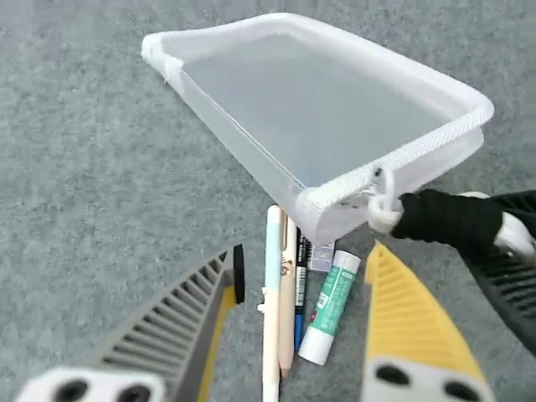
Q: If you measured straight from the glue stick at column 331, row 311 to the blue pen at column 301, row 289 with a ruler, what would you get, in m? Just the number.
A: 0.026
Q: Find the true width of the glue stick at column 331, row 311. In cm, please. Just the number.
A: 1.9
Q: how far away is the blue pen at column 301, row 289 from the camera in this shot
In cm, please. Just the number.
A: 27.9
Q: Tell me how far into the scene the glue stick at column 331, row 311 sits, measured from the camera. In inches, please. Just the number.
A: 10.6
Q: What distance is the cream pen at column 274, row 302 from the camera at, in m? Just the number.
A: 0.272
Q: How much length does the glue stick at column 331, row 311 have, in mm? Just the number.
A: 80
